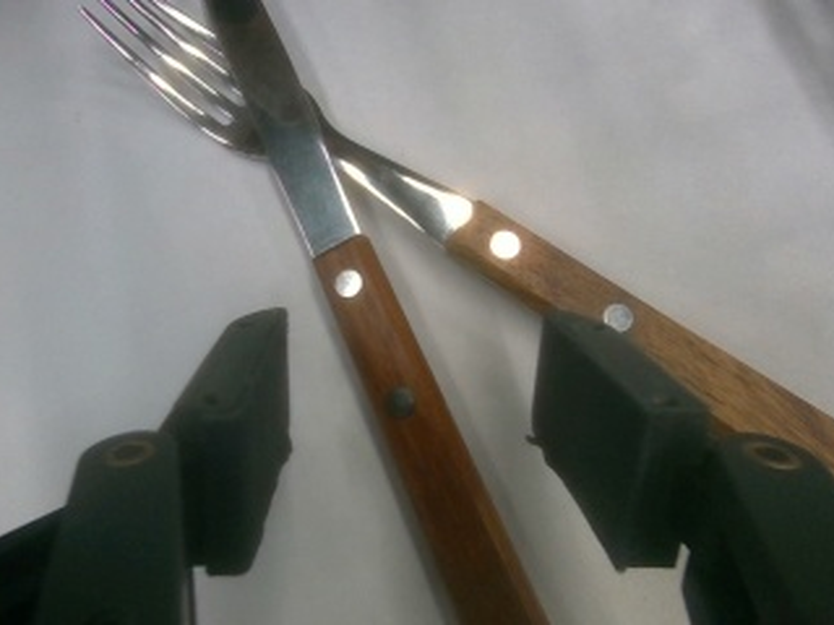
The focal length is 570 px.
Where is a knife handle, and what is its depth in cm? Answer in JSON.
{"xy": [491, 592], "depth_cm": 10.4}
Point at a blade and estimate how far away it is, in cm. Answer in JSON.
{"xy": [274, 97], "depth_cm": 13.7}
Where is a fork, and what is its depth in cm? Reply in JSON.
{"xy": [483, 238], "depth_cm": 11.9}
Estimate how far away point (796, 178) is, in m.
0.13
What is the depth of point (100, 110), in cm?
14.8
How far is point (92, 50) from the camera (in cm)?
15.2
